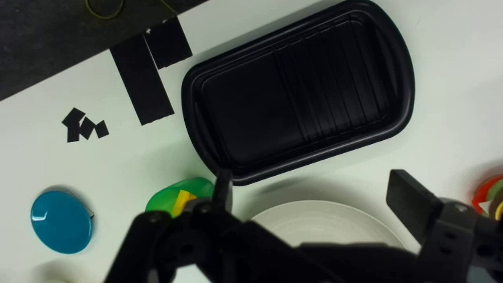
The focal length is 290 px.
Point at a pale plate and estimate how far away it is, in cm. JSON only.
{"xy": [304, 221], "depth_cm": 36.8}
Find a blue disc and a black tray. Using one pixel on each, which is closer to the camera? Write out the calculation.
Blue disc: pixel (61, 223), depth ≈ 42.1 cm
Black tray: pixel (301, 96), depth ≈ 34.3 cm
Depths: 34.3 < 42.1
Answer: black tray
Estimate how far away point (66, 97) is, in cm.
38.8
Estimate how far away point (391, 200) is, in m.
0.154
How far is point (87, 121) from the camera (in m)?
0.390
